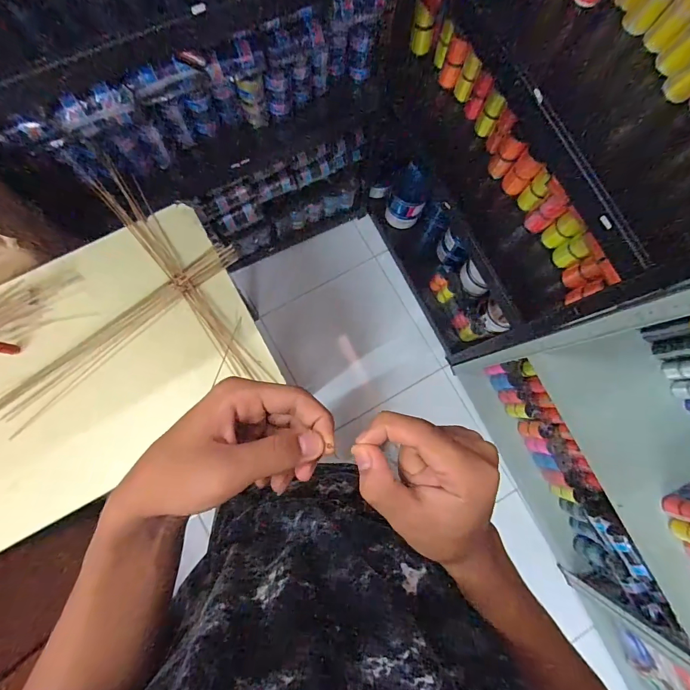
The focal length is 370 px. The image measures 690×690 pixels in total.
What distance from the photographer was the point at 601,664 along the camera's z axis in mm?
1247

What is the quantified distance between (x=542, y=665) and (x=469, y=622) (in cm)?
6.4

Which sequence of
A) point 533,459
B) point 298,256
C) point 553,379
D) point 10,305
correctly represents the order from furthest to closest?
point 298,256 > point 533,459 > point 553,379 > point 10,305

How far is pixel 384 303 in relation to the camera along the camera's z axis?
1495 millimetres

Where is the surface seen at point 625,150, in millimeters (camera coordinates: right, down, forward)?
(484, -336, 642)

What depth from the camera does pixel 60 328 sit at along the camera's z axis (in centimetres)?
63.8

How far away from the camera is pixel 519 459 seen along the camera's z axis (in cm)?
131.0

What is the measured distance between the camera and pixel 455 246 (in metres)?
1.249

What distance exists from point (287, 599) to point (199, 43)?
0.853 meters

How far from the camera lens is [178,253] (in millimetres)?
656

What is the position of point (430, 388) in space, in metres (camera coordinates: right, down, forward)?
(0.333, 0.168, 1.444)

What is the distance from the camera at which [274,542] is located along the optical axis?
332 millimetres

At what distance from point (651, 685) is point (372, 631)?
1498 millimetres

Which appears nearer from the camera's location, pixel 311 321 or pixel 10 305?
pixel 10 305

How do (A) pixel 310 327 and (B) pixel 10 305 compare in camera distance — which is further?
(A) pixel 310 327

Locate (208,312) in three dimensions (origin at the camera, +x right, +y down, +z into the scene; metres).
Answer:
(-0.235, -0.056, 0.636)

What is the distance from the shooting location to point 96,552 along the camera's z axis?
9.35 inches

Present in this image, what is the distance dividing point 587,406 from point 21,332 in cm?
112.3

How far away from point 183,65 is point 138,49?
76mm

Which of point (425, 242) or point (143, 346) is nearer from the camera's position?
point (143, 346)

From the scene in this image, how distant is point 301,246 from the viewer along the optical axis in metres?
1.437

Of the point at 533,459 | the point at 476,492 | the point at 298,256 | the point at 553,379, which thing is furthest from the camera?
the point at 298,256

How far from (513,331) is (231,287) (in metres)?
0.825
